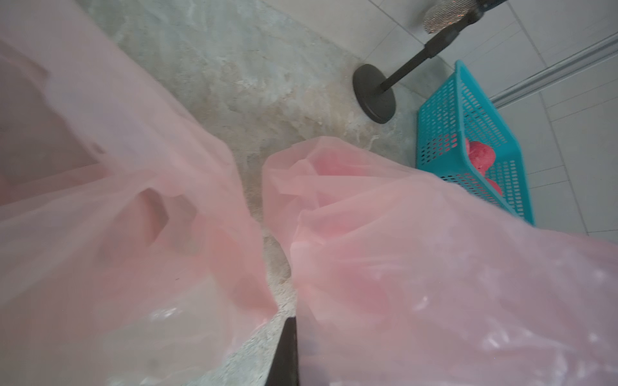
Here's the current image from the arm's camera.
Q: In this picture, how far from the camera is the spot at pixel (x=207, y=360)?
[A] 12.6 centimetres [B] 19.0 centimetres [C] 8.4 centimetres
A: B
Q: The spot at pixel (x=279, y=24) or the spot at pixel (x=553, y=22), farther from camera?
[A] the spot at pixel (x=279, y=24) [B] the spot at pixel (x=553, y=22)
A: B
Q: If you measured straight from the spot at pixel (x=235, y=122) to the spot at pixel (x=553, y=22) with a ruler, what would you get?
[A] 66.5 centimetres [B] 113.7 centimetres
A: A
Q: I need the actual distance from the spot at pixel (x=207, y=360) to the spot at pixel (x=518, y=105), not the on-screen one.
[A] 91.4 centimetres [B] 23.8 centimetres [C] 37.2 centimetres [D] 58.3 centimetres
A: A
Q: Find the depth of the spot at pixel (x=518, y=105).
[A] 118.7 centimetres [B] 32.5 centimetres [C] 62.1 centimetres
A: C
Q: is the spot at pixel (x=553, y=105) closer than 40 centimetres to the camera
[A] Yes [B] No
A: B
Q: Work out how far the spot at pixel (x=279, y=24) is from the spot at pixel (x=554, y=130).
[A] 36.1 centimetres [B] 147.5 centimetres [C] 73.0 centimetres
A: C
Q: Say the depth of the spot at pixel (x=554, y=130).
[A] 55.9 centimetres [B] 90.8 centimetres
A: A
